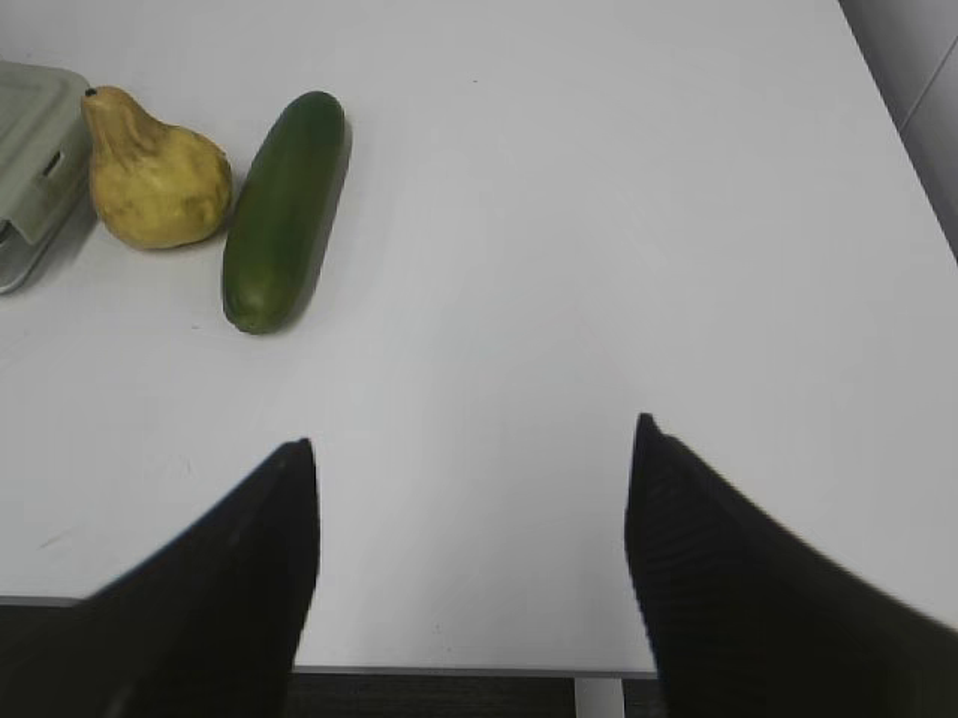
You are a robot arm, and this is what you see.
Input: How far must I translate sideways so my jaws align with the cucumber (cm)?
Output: Best guess: 9.7 centimetres left.
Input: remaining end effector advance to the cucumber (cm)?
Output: 29.2 centimetres ahead.
